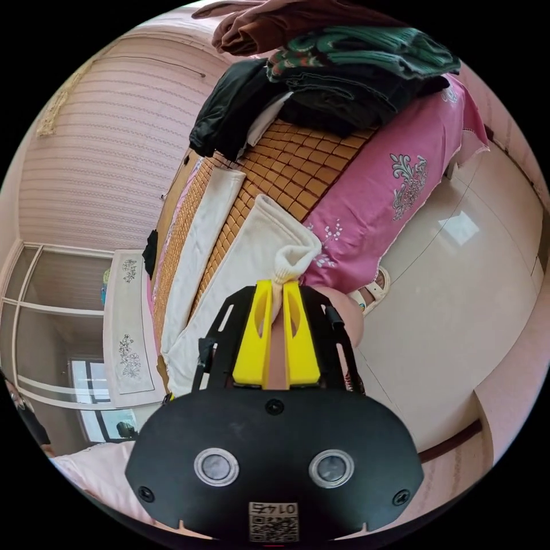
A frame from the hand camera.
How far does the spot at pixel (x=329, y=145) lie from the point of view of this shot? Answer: approx. 0.206 m
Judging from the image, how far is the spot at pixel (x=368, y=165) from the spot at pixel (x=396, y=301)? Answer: approx. 0.569 m
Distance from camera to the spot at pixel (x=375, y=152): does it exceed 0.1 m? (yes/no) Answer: yes
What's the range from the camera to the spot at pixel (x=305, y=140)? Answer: approx. 0.241 m
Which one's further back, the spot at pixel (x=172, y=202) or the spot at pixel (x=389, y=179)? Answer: the spot at pixel (x=172, y=202)
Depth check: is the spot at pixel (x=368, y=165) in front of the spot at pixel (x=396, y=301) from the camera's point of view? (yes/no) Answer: yes
